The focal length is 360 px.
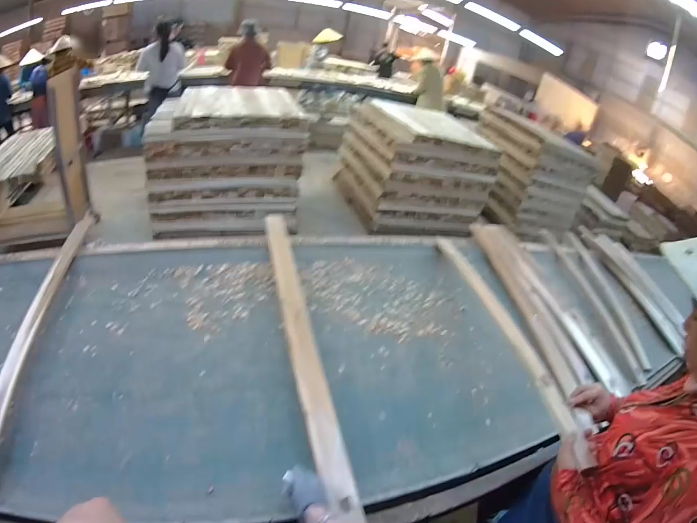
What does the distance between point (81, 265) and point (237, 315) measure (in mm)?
517

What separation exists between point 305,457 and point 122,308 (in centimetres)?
59.3

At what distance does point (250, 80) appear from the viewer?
10.032ft

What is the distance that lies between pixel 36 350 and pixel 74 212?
1.482 m

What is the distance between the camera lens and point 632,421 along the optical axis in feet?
1.330

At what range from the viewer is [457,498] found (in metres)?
0.586

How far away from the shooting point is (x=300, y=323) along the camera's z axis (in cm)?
81.0

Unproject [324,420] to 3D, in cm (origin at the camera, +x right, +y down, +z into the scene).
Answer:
(-4.3, 30.2, 63.3)

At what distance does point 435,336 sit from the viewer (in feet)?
3.083

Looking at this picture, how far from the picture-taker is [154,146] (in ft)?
5.697

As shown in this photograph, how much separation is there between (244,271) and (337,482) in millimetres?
641

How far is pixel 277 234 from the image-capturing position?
3.480 ft

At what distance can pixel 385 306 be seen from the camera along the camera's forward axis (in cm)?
99.4

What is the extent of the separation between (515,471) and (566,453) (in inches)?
11.39

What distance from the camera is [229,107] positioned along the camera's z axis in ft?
6.244

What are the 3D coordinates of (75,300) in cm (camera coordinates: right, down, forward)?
(-72.4, 8.7, 73.9)

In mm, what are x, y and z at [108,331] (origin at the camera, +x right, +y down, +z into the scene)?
(-577, 160, 705)
